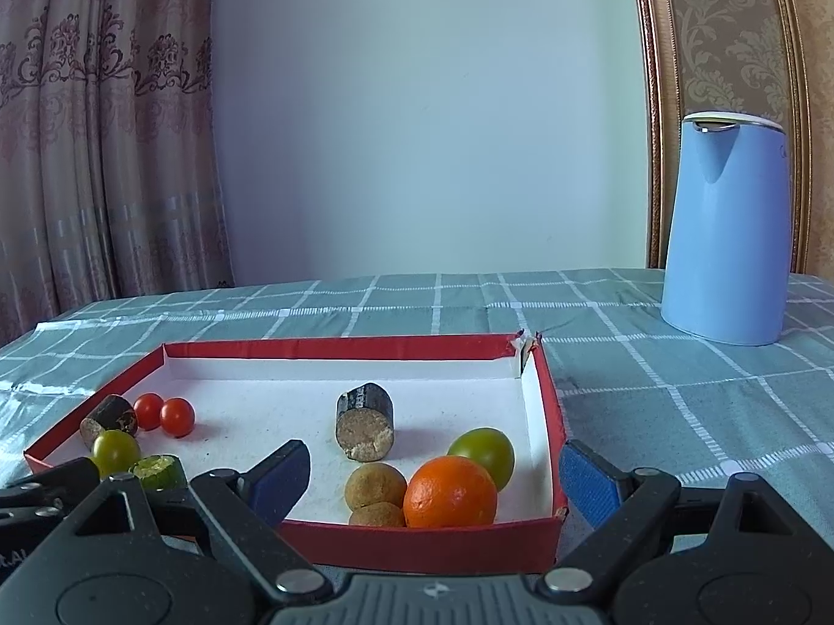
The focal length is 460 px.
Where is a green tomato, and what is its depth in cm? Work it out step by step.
Location: (489, 447)
Edge pixels: (463, 434), (513, 471)
Span in pixels = sqrt((513 - 463)^2 + (471 - 434)^2) = 62 px
Actual span: about 3.1 cm
Distance from the camera = focal length * actual span / span in pixels = 460 * 3.1 / 62 = 23.0 cm
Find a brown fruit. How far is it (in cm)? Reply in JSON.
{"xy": [373, 483], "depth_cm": 20.3}
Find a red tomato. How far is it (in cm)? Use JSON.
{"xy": [176, 411], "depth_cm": 27.4}
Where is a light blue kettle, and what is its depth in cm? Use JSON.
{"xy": [727, 273], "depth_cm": 37.6}
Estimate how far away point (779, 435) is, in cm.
23.6
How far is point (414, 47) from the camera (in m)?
0.99
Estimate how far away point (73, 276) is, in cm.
78.5
